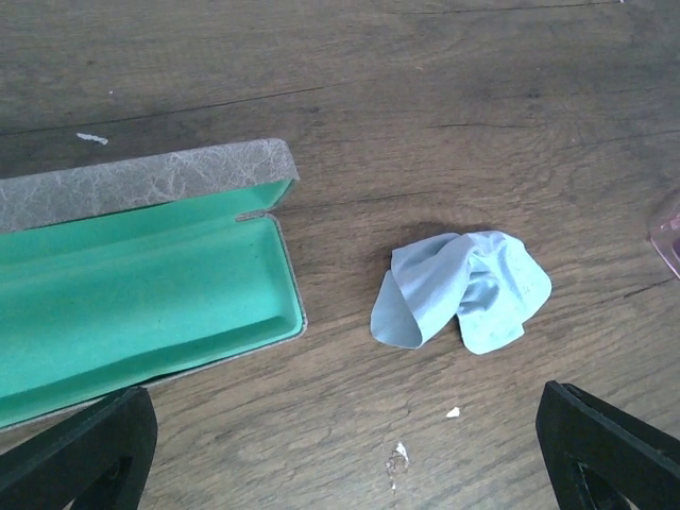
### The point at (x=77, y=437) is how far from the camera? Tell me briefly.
The distance from the camera to the point at (x=77, y=437) is 6.9 centimetres.

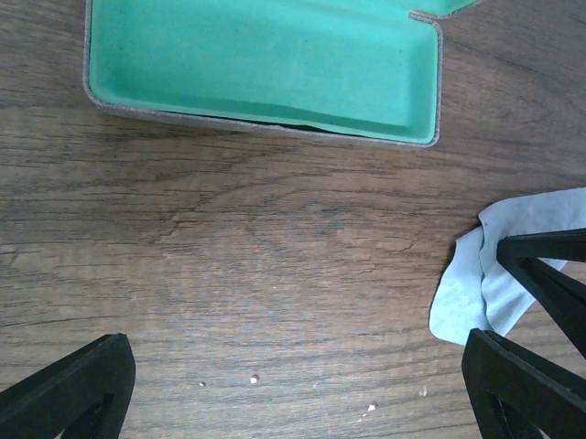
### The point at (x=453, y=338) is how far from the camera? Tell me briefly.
The distance from the camera to the point at (x=453, y=338) is 20.9 centimetres.

